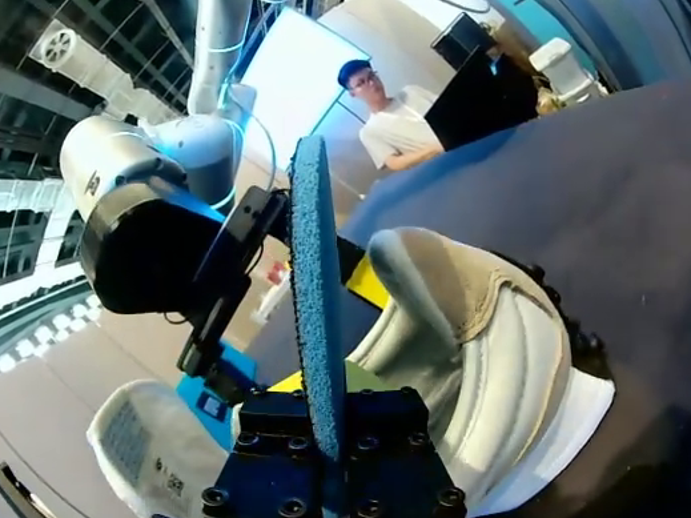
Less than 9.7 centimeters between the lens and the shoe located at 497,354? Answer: Yep.
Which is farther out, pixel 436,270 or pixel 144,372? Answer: Probably pixel 144,372.
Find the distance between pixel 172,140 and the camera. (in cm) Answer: The camera is 24.2 centimeters from pixel 172,140.
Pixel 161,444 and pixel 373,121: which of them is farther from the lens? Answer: Pixel 373,121 sits farther back.
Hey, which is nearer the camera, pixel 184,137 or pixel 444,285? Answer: Pixel 444,285 is in front.
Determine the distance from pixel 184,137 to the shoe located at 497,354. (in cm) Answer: Around 32.1 centimeters.
